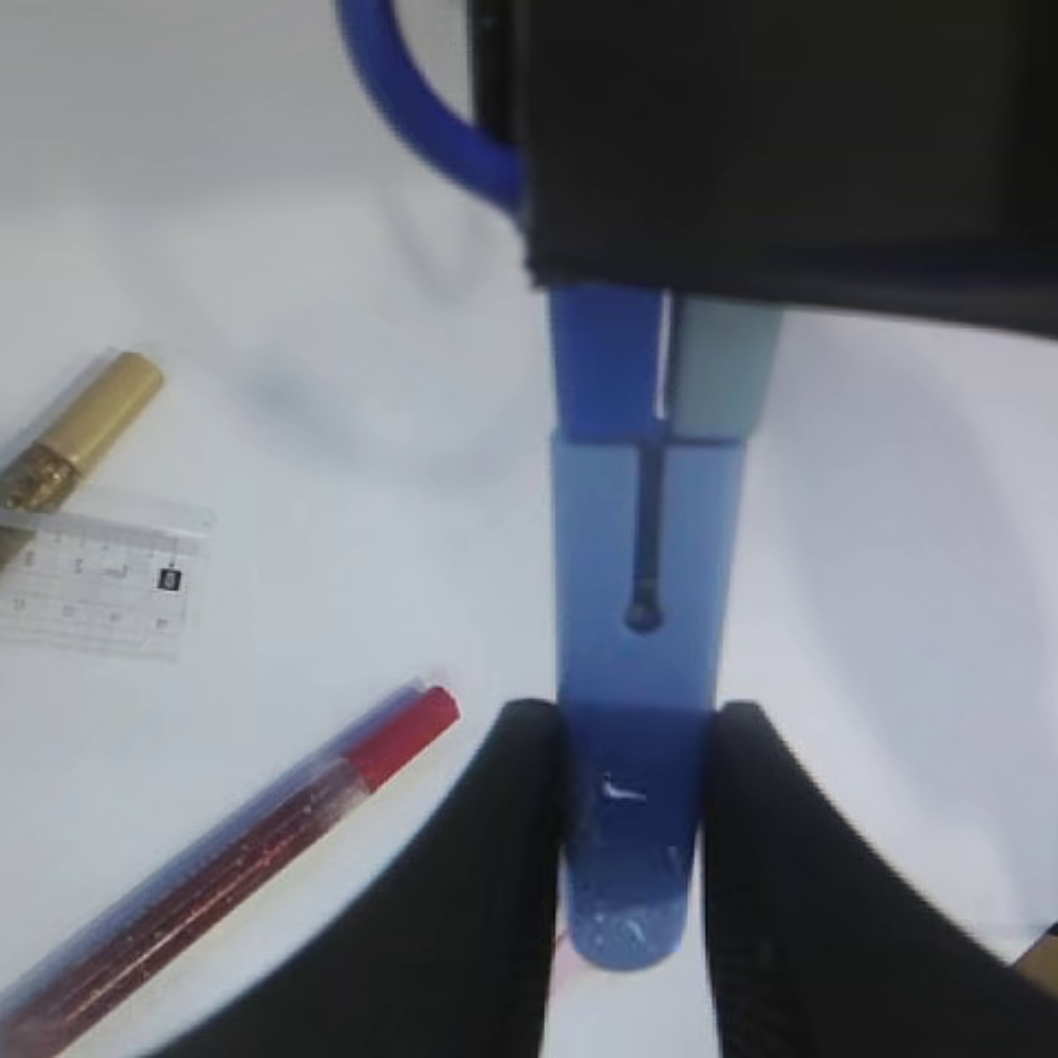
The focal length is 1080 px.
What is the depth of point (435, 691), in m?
0.304
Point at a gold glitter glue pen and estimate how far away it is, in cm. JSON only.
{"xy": [45, 474], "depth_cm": 25.3}
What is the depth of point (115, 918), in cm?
25.6
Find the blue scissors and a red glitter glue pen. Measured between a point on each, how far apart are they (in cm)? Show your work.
Blue scissors: pixel (662, 373), depth ≈ 8.8 cm
Red glitter glue pen: pixel (128, 946), depth ≈ 25.0 cm
Offset across the image ≈ 16.1 cm
Depth offset = 25.0 - 8.8 = 16.2 cm
Straight-line distance = sqrt(offset across the image^2 + depth offset^2) = sqrt(16.1^2 + 16.2^2) = 22.8 cm
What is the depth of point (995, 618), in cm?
46.3
